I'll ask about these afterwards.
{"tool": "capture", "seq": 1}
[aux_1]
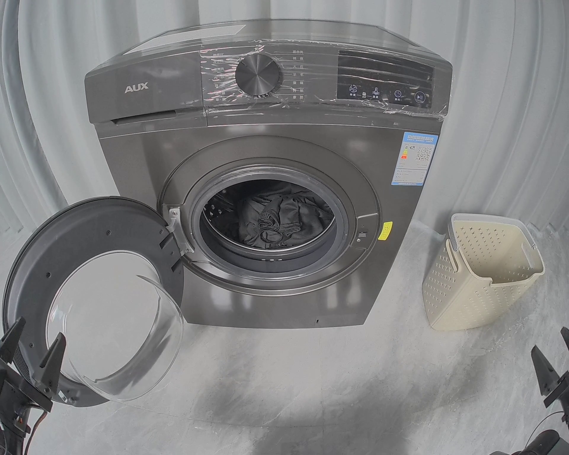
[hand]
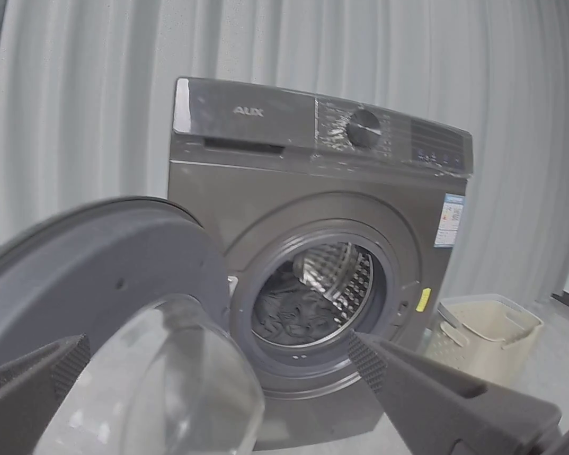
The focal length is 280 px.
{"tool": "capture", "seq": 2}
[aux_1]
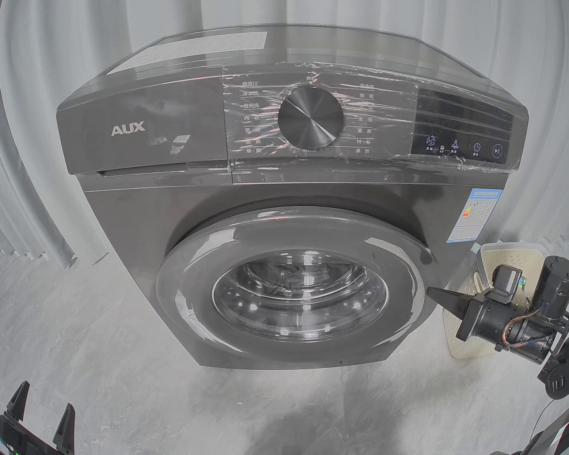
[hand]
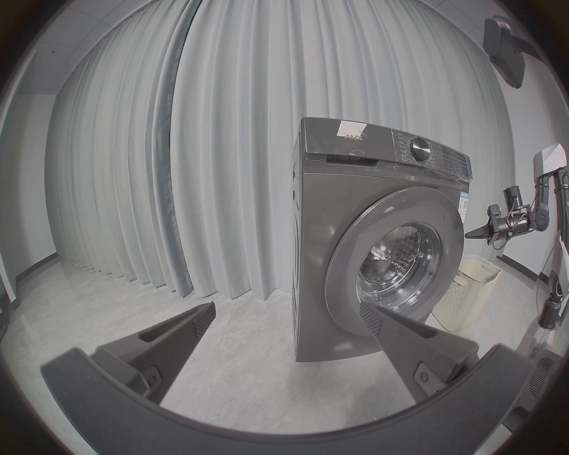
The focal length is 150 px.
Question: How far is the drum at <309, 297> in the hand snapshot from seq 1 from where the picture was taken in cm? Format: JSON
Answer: {"result_cm": 69.5}

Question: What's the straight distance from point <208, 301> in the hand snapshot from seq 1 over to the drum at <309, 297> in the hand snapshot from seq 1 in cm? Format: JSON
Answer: {"result_cm": 40.9}

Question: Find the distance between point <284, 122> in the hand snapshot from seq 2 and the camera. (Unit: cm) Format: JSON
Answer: {"result_cm": 67.4}

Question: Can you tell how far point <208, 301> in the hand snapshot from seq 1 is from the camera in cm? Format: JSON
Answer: {"result_cm": 32.5}

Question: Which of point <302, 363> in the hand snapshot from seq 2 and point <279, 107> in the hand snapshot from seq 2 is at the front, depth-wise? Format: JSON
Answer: {"result": "point <302, 363> in the hand snapshot from seq 2"}

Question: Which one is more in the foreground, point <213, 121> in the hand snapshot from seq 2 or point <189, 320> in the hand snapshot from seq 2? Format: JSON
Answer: {"result": "point <189, 320> in the hand snapshot from seq 2"}

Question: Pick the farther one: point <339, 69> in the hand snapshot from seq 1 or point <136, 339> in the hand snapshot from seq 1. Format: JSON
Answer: {"result": "point <339, 69> in the hand snapshot from seq 1"}

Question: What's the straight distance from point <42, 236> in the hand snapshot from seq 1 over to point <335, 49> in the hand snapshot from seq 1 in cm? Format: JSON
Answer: {"result_cm": 98.8}

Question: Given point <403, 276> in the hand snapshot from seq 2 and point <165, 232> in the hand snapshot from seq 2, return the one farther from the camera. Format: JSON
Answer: {"result": "point <165, 232> in the hand snapshot from seq 2"}

